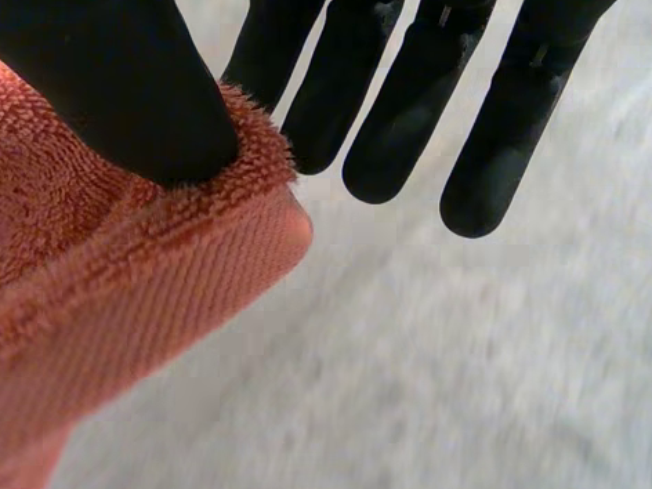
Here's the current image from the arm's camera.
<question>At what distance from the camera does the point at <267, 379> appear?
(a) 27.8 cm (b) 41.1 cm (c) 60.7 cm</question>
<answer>(c) 60.7 cm</answer>
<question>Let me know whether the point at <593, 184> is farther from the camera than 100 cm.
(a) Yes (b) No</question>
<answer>(b) No</answer>
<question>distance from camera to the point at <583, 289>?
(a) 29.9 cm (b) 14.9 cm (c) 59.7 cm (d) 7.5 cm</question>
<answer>(c) 59.7 cm</answer>
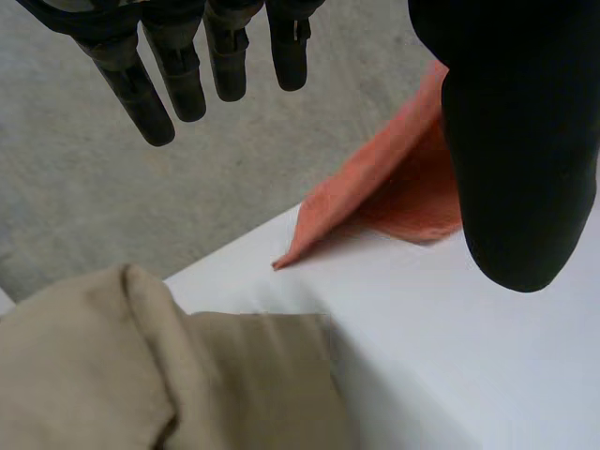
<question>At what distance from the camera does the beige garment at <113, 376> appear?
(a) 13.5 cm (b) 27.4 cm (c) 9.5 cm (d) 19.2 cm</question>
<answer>(d) 19.2 cm</answer>
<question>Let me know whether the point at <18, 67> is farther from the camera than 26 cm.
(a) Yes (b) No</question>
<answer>(a) Yes</answer>
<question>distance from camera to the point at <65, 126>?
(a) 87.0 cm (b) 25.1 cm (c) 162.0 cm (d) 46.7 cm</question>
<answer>(d) 46.7 cm</answer>
